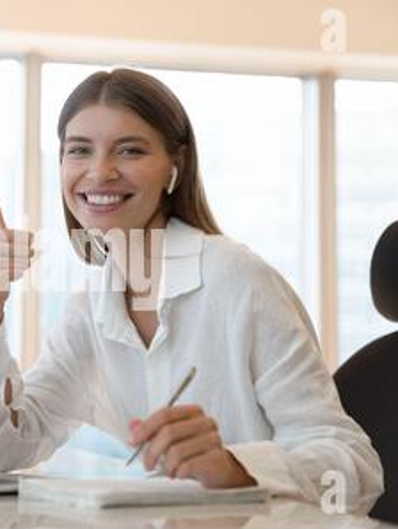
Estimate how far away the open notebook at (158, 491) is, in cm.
93.1
